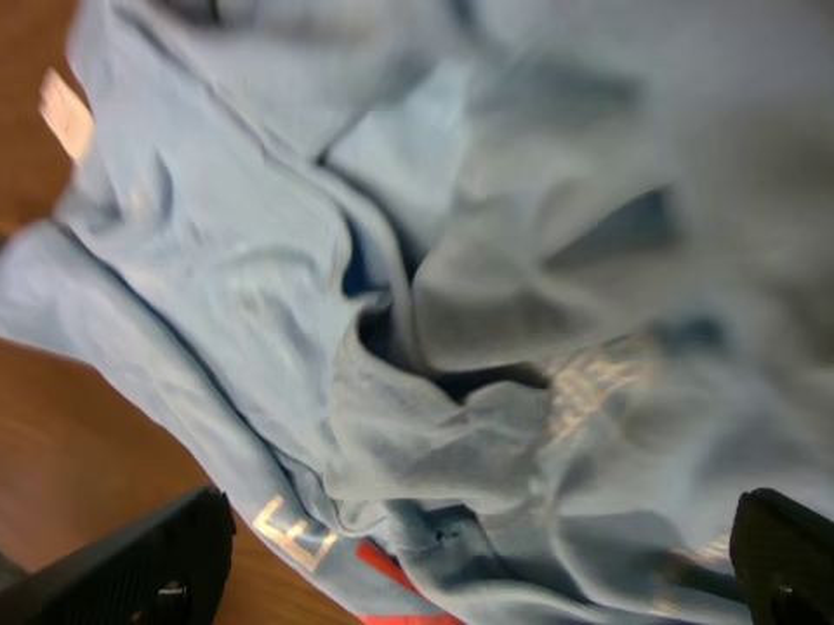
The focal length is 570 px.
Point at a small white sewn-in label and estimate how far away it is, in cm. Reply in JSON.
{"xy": [66, 115], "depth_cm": 21.1}
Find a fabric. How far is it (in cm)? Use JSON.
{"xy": [542, 269], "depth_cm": 14.5}
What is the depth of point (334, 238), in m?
0.171
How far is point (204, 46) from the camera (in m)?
0.165
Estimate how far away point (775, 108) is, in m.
0.106
